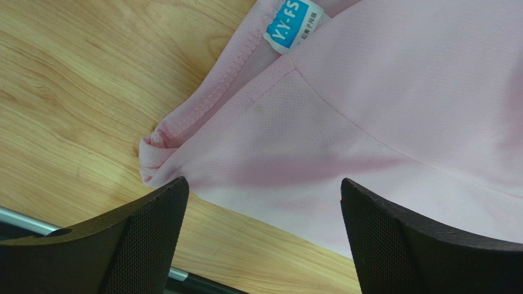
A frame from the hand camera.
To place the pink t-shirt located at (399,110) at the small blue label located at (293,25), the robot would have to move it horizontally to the left in the image.
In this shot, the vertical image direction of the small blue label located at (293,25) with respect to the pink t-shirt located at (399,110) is up.
